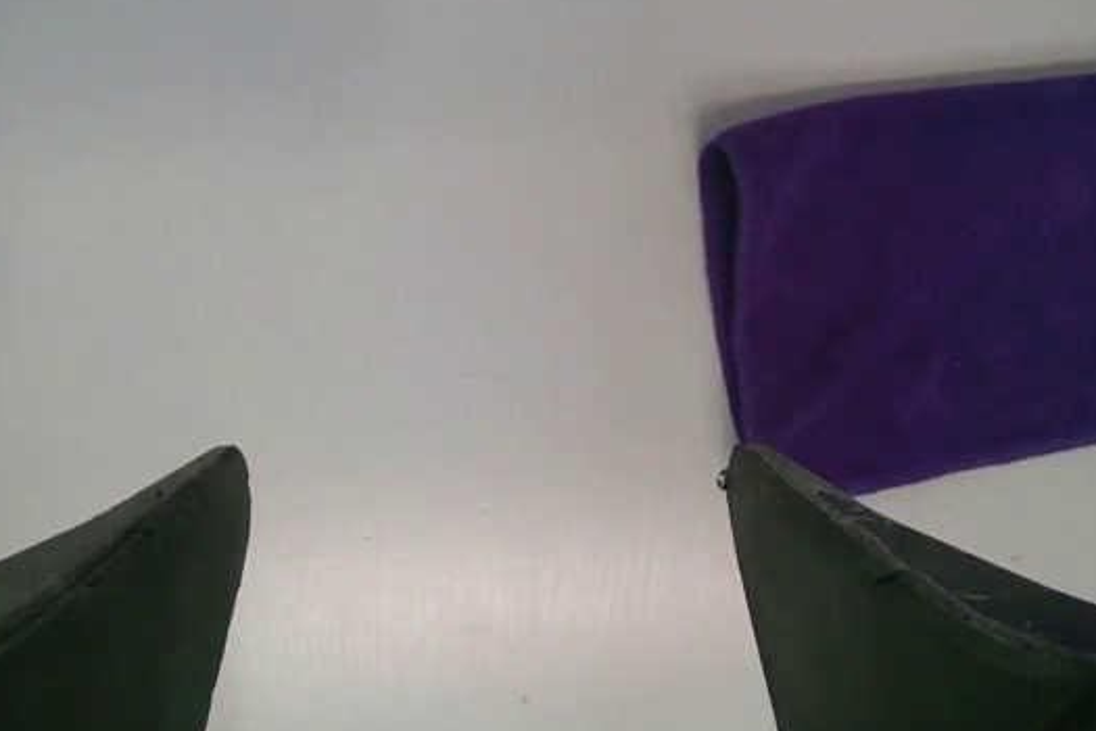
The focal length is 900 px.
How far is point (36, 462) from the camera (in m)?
0.267
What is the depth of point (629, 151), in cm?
30.1
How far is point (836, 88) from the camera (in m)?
0.318
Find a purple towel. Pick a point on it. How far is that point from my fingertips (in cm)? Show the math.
Where the fingertips would meet: pixel (487, 463), depth ≈ 14.9 cm
Purple towel: pixel (1036, 268), depth ≈ 34.4 cm
Forward = object depth - fingertip depth = 34.4 - 14.9 = 19.5 cm
Right of the fingertips ≈ 21.0 cm
Down from the fingertips ≈ -5.2 cm
Distance = √(forward² + right² + down²) = √(19.5² + 21.0² + (-5.2)²) = 29.1 cm
